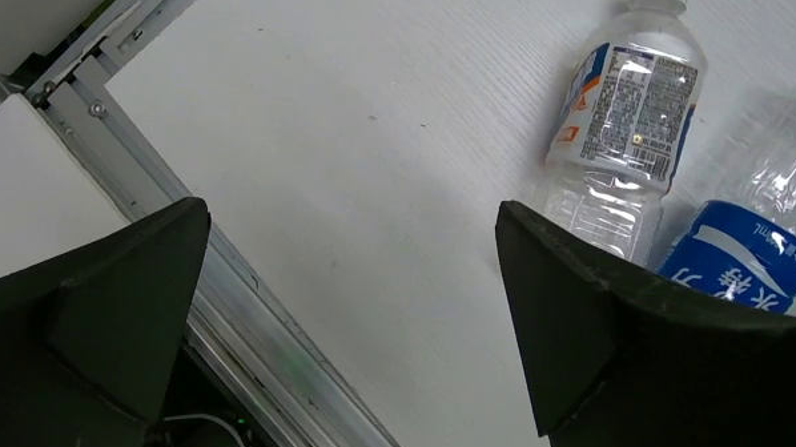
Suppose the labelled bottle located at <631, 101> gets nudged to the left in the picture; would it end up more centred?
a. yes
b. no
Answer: a. yes
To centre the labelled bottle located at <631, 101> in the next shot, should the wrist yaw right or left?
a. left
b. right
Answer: b. right
